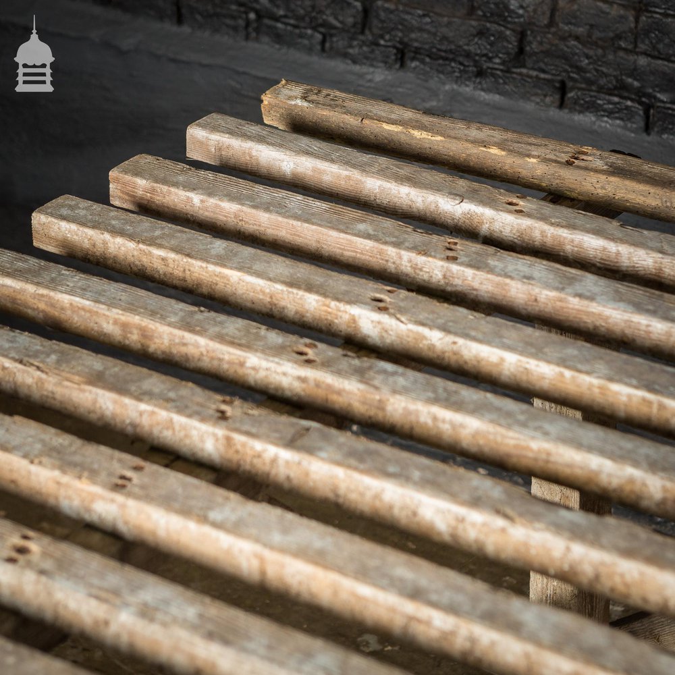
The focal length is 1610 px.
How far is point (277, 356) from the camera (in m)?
2.314
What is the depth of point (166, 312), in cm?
239.2
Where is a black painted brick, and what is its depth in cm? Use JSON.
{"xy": [572, 60], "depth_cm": 333.2}
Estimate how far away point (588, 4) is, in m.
3.259
